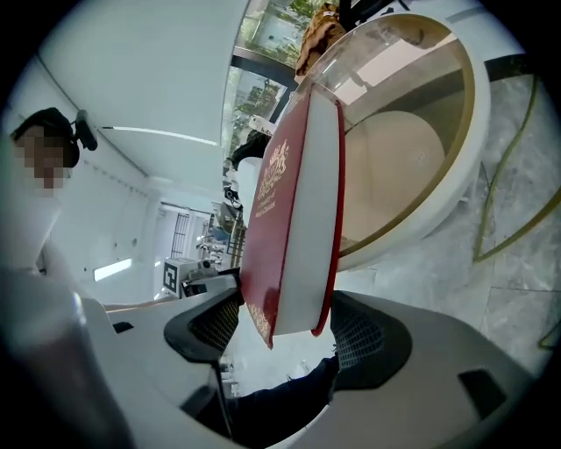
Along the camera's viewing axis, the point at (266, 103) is 77 cm out.
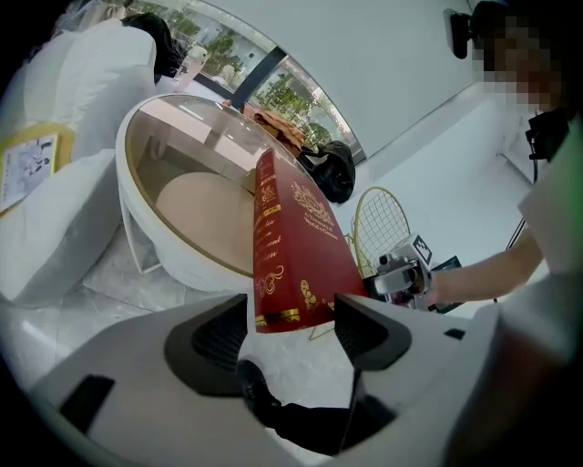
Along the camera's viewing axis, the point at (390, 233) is 93 cm out.
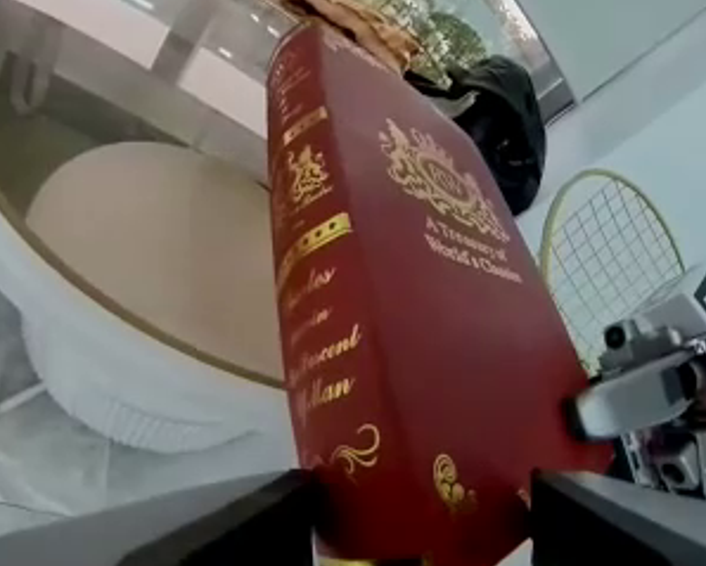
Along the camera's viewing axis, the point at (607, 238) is 86 cm out.
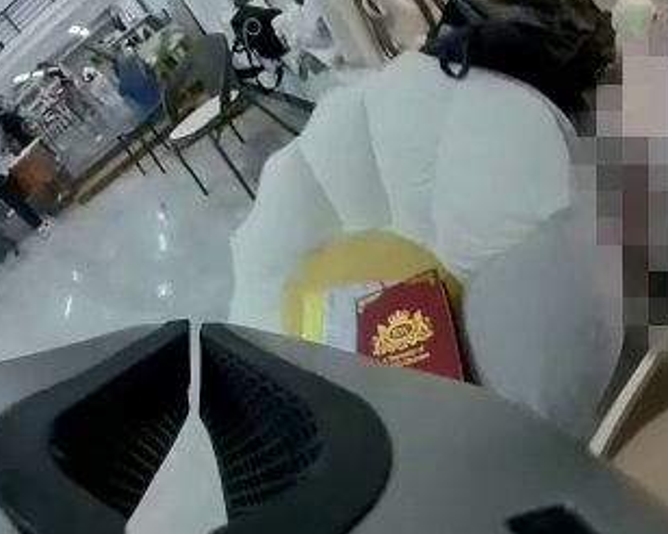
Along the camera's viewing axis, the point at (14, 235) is 237 cm out.
